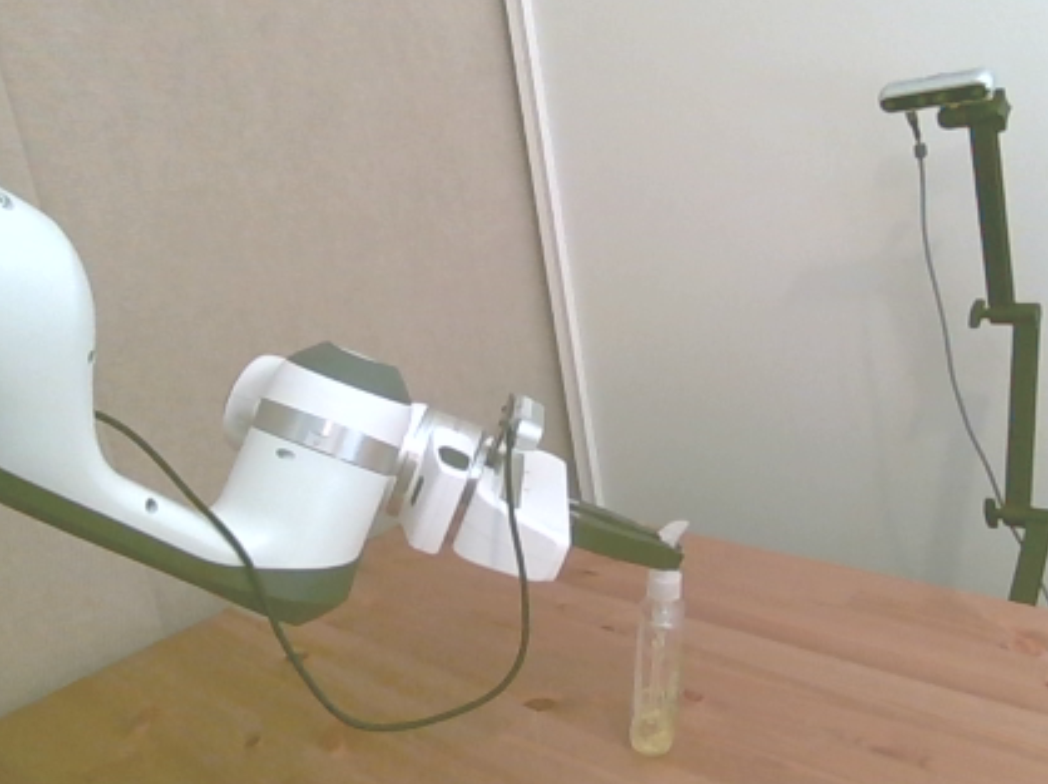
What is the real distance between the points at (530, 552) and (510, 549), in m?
0.014
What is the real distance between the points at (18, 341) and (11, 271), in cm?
3.3
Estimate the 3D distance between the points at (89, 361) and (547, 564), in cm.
31.0
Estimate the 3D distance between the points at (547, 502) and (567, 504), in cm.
3.9
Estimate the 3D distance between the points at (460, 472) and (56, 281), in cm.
27.9
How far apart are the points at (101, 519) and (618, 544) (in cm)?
36.4
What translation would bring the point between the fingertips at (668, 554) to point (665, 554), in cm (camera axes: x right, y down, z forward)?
-0.2, -0.2, -1.0
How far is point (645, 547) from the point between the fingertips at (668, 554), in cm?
2.5
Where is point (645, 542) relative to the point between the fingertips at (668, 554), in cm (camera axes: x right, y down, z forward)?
-1.8, -1.3, -1.7
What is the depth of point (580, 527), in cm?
74.7
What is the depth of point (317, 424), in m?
0.611
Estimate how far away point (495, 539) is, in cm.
66.6
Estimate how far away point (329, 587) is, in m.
0.619
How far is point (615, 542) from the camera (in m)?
0.758
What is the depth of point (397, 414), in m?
0.640
